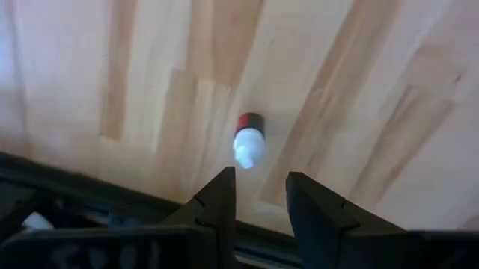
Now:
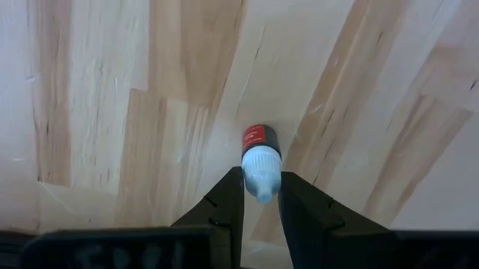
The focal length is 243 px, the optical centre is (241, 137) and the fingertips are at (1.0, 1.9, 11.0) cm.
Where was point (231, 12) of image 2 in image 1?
[252, 10]
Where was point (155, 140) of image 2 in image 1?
[187, 109]
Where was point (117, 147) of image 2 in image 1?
[159, 113]
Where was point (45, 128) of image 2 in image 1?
[109, 95]
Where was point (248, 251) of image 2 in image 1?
[252, 210]
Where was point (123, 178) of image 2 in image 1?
[161, 139]
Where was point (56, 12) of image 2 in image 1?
[124, 9]
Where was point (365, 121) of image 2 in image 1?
[359, 106]
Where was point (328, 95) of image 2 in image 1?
[326, 82]
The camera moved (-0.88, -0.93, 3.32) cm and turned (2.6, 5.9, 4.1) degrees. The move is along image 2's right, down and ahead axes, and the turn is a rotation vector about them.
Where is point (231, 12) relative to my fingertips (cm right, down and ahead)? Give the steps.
Match in image 1: (252, 10)
Lens distortion: small
Corrected for the turn = (252, 10) rotated by (-2.6, -5.9, -4.1) degrees = (218, 24)
Shift in x = 218 − 231 = -13 px
Pixels from centre = 218 − 241 = -23 px
Depth = (focal length × move right − pixels from centre × move ahead) ÷ shift = (243 × (-0.88) − (-23) × 3.32) ÷ (-13) = (-213.84 − (-76.36)) ÷ (-13) = -137.48 ÷ (-13) = 10.6 cm
Right of the camera = (x − centre x) × depth ÷ focal length = (231 − 241) × 10.6 ÷ 243 = -0.4 cm
Down from the camera = (y − centre y) × depth ÷ focal length = (12 − 137) × 10.6 ÷ 243 = -5.5 cm
Offset = (right, down, depth) − fingertips = (-0.4, -5.5, 10.6) − (1.0, 1.9, 11.0) = (-1.4, -7.4, -0.4) cm
Would the fingertips close on that exact spot? no
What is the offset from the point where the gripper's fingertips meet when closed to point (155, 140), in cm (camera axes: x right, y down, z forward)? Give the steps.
Match in image 1: (187, 109)
Lens distortion: small, but the shift is too small to rely on once the turn is undone
Estimated depth ≈ 12.8 cm
Right of the camera = (x − centre x) × depth ÷ focal length = (155 − 241) × 12.8 ÷ 243 = -4.5 cm
Down from the camera = (y − centre y) × depth ÷ focal length = (140 − 137) × 12.8 ÷ 243 = 0.2 cm
Offset = (right, down, depth) − fingertips = (-4.5, 0.2, 12.8) − (1.0, 1.9, 11.0) = (-5.5, -1.7, 1.8) cm
Would the fingertips close on that exact spot? no
